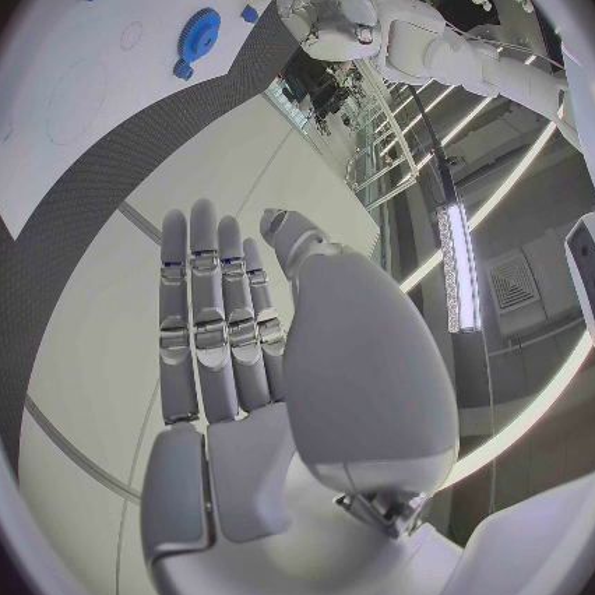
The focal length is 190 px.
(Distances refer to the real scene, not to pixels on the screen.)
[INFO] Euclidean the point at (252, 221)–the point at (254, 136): 0.49 metres.
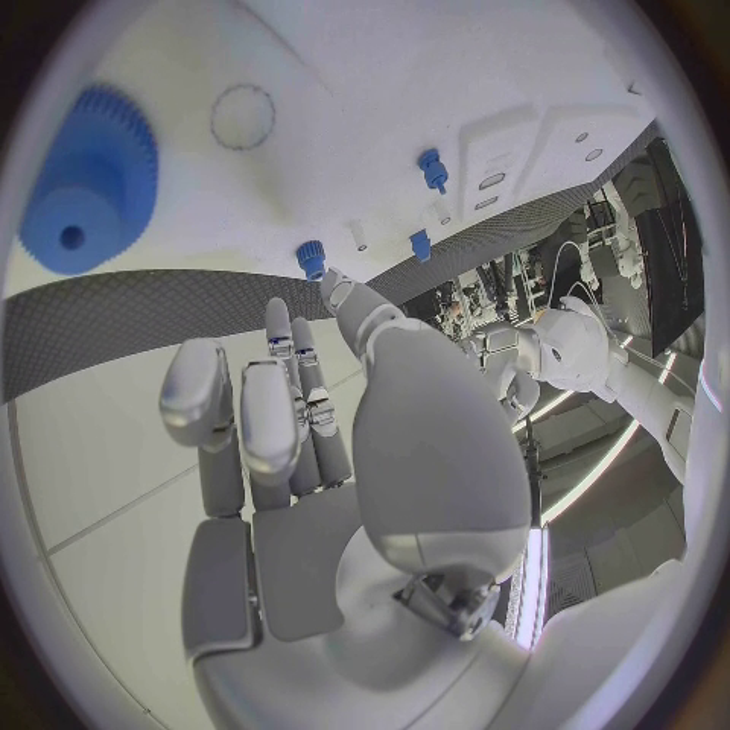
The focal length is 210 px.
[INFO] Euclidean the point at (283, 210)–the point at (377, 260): 0.16 metres.
